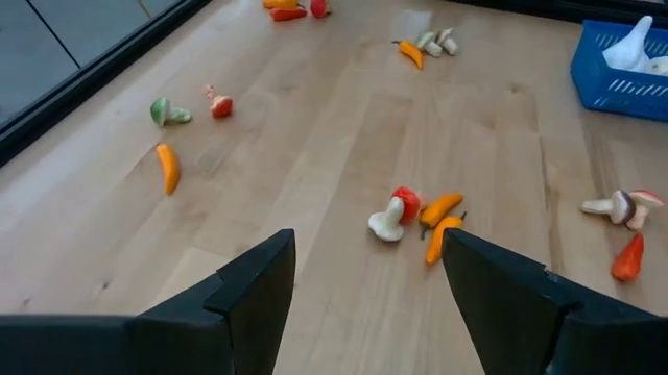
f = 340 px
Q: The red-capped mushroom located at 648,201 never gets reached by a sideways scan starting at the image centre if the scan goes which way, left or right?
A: left
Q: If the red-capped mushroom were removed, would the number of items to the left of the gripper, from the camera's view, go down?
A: no
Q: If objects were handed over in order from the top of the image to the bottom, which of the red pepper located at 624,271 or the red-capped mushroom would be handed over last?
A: the red pepper
